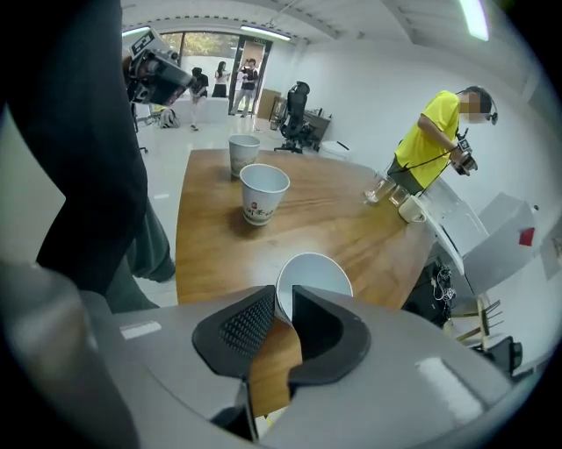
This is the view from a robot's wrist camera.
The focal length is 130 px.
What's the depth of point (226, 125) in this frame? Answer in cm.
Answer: 263.5 cm or so.
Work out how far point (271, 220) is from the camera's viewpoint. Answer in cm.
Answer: Around 25.2 cm.
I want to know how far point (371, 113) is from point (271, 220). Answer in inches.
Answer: That's roughly 105.3 in.
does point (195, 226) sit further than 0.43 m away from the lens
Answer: No.
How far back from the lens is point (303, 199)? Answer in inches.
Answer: 12.6 in, roughly.
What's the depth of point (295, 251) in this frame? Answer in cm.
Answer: Close to 22.4 cm.
